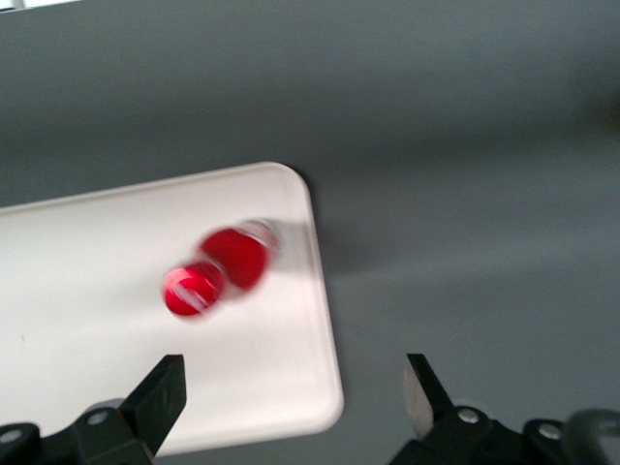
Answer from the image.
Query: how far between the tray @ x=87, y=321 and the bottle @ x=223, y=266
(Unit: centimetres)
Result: 22.8
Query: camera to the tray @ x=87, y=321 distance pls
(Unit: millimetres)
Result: 371
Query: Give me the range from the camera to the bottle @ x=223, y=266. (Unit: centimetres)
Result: 23.4
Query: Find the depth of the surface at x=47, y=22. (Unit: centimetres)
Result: 35.0
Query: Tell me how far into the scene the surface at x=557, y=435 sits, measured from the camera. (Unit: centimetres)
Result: 8.5
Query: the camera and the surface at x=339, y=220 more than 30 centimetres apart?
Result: yes
